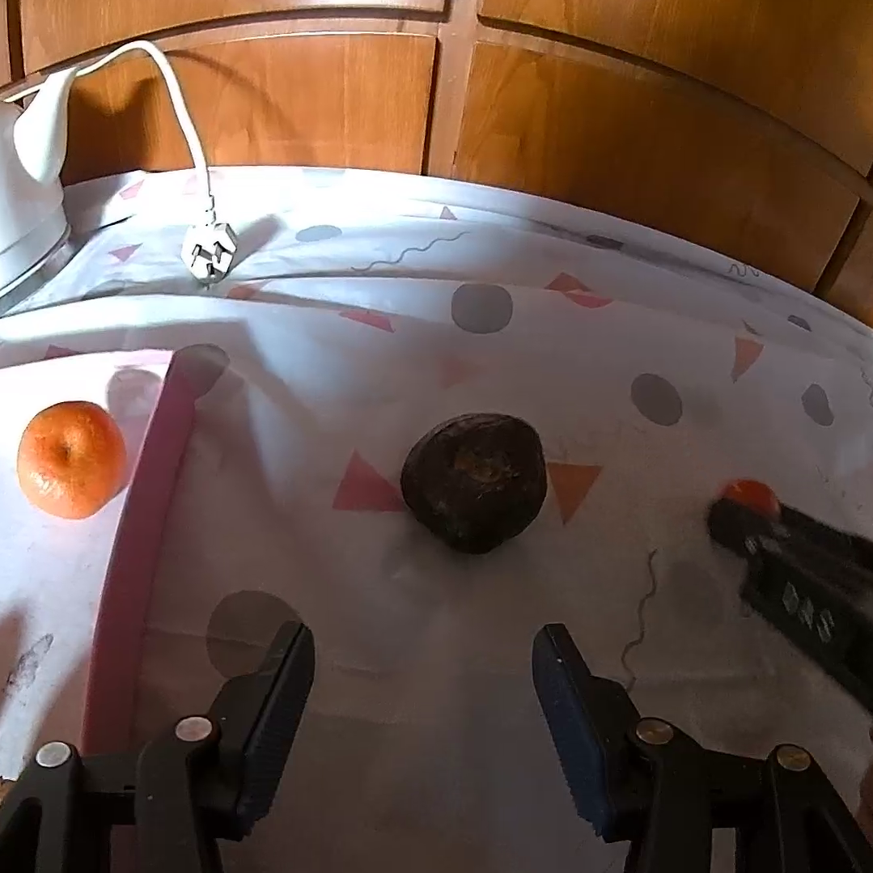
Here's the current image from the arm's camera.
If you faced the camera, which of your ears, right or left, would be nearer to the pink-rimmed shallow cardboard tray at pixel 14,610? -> right
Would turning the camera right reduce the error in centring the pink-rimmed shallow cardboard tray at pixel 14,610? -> no
